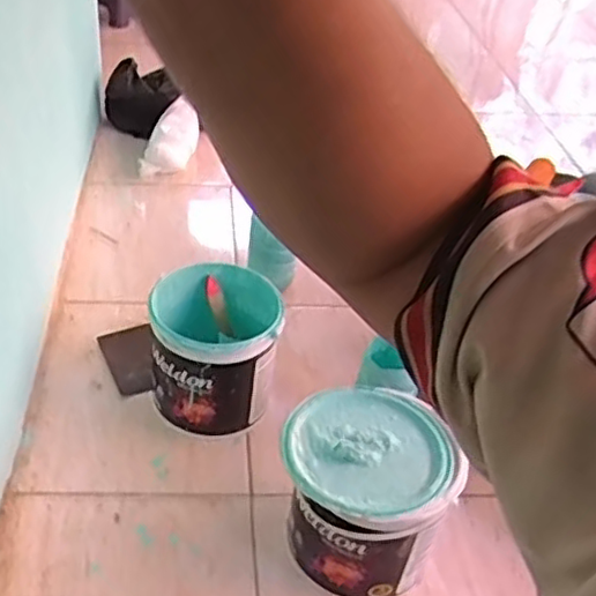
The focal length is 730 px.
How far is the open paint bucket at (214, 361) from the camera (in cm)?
97.3
